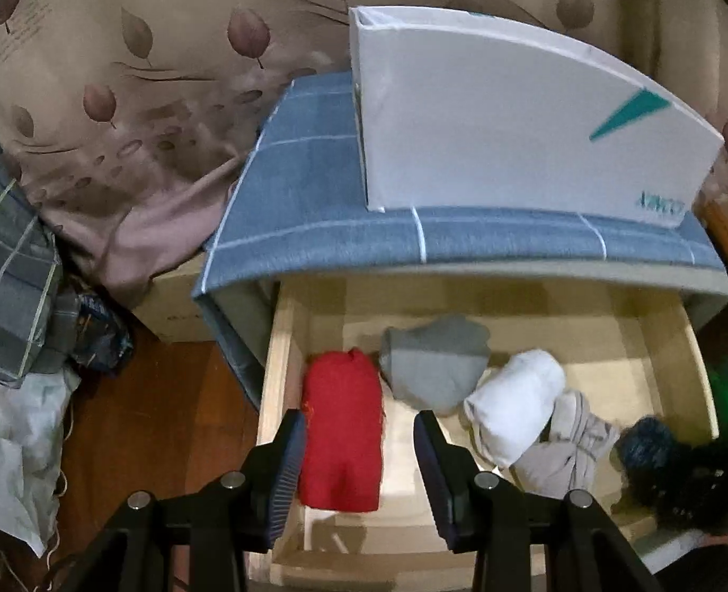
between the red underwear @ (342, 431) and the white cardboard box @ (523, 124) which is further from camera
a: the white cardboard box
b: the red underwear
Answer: b
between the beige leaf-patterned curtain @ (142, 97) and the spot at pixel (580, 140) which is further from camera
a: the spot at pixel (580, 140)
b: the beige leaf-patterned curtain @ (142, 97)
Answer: b
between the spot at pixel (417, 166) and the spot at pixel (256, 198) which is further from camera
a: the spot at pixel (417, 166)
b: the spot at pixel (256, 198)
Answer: b
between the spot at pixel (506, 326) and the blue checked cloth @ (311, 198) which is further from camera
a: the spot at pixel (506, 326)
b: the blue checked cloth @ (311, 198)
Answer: a
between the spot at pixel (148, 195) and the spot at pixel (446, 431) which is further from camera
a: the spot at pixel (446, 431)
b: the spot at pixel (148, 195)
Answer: b
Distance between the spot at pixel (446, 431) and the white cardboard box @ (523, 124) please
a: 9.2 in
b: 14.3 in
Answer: a
